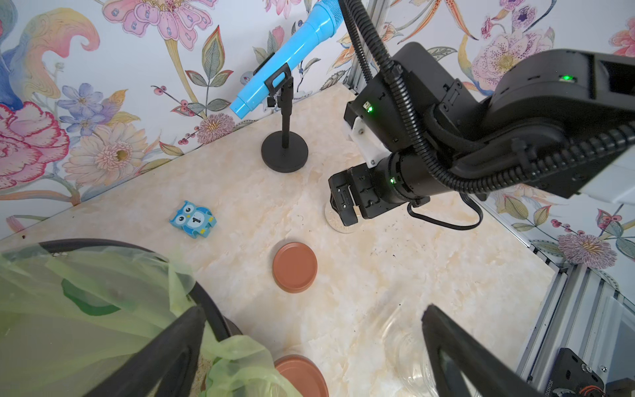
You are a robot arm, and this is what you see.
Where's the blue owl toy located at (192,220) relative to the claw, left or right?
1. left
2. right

1.

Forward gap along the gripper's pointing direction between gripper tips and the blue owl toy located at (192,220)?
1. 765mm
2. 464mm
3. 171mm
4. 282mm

4.

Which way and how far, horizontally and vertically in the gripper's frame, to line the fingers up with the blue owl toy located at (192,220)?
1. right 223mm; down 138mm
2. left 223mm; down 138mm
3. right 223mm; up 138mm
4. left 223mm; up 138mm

2.

